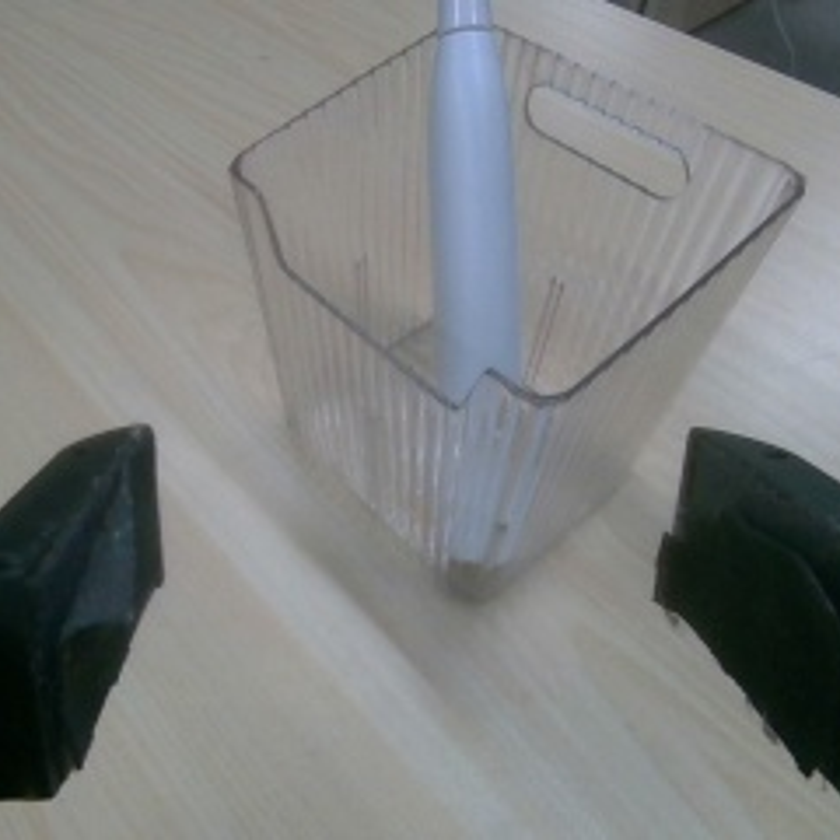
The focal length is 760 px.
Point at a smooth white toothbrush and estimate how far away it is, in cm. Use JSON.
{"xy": [474, 194], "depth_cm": 20.5}
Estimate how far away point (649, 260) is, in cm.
21.5
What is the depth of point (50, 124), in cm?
39.9
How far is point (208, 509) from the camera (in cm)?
25.7
